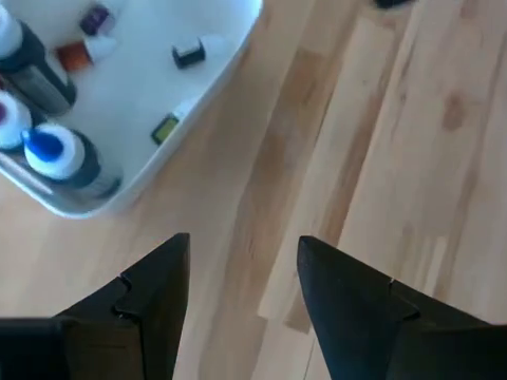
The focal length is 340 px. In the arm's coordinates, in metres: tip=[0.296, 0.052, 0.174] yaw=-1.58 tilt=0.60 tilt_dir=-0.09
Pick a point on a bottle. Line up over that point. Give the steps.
Bottle: pixel (11, 46)
Spot straight below the gripper: (221, 269)
Error right in the picture ≈ -0.129 m
Error up in the picture ≈ 0.125 m
Picture right, in the arm's axes = (cos(yaw), sin(yaw)) = (cos(-1.58), sin(-1.58)) = (-0.009, -1.000)
Picture up, in the arm's axes = (-sin(yaw), cos(yaw)) = (1.000, -0.009)
Move = error right × picture right + error up × picture up = -0.129 × (-0.009, -1.000) + 0.125 × (1.000, -0.009) = (0.126, 0.128) m
Goal = tip + move = (0.296, 0.052) + (0.126, 0.128) = (0.422, 0.180) m
Length of the move = √(0.126² + 0.128²) = 0.180 m
Already lined up (within 0.02 m)? 0.180 ≥ 0.02, so no
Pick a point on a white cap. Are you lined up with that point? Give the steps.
White cap: pixel (100, 43)
Spot straight below the gripper: (221, 269)
Error right in the picture ≈ -0.103 m
Error up in the picture ≈ 0.185 m
Picture right, in the arm's axes = (cos(yaw), sin(yaw)) = (cos(-1.58), sin(-1.58)) = (-0.009, -1.000)
Picture up, in the arm's axes = (-sin(yaw), cos(yaw)) = (1.000, -0.009)
Move = error right × picture right + error up × picture up = -0.103 × (-0.009, -1.000) + 0.185 × (1.000, -0.009) = (0.186, 0.101) m
Goal = tip + move = (0.296, 0.052) + (0.186, 0.101) = (0.482, 0.153) m
Length of the move = √(0.186² + 0.101²) = 0.212 m
Lined up (within 0.02 m)? 0.212 ≥ 0.02, so no
